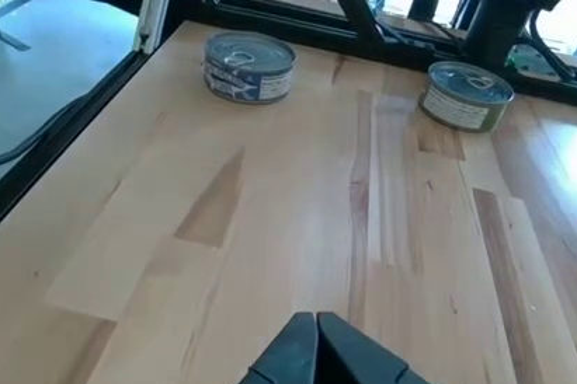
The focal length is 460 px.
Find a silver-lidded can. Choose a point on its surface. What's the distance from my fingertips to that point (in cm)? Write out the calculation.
Where the fingertips would meet: pixel (321, 331), depth ~ 10.9 cm
Silver-lidded can: pixel (247, 62), depth ~ 40.5 cm
Ahead = object depth - fingertip depth = 40.5 - 10.9 = 29.6 cm
Right of the fingertips ~ -3.7 cm
Down from the fingertips ~ -18.9 cm
Total distance = sqrt(ahead**2 + right**2 + down**2) = sqrt(29.6**2 + (-3.7)**2 + (-18.9)**2) = 35.3 cm
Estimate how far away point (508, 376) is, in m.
0.253
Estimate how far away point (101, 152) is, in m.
0.337
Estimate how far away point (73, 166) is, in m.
0.321
